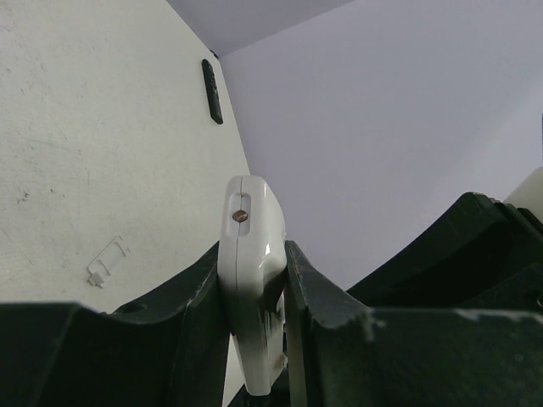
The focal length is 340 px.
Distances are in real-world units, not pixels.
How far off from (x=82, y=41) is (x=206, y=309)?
1.294 feet

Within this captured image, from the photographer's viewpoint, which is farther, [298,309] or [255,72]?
[255,72]

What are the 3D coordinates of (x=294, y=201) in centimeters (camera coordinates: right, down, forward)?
(6.4, -1.5, 85.2)

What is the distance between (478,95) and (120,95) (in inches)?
30.04

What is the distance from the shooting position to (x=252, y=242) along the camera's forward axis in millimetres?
103

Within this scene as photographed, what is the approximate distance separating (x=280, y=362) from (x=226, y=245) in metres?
0.092

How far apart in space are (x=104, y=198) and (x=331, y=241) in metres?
0.597

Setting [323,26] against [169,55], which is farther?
[323,26]

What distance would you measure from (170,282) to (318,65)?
2.862 ft

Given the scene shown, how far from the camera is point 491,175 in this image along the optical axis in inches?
29.34

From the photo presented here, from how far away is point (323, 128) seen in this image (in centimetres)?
84.5

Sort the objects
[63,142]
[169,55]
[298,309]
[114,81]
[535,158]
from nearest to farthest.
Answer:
[298,309], [63,142], [114,81], [169,55], [535,158]

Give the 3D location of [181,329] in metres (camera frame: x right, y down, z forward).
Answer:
(-0.017, 0.023, 0.063)

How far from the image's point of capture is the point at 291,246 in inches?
5.15

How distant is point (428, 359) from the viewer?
3.0cm

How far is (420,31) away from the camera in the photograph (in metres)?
0.800

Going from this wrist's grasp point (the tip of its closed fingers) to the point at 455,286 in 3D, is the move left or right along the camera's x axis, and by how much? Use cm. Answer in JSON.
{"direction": "right", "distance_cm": 9.5}

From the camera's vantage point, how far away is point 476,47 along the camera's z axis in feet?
2.513

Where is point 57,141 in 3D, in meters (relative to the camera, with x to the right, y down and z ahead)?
(-0.186, -0.058, 0.288)

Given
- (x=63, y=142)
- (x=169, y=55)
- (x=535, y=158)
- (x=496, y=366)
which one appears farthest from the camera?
(x=535, y=158)

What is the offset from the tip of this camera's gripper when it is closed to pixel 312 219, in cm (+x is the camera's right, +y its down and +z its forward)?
(11.2, 1.3, 68.9)

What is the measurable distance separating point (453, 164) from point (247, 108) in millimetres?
531

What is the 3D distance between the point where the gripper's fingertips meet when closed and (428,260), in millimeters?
83

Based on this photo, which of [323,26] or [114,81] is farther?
[323,26]

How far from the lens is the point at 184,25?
69.8 cm

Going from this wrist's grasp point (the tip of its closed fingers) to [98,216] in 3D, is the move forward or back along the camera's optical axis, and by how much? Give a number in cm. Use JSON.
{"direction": "forward", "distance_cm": 16.0}

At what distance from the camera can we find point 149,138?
43.6 cm
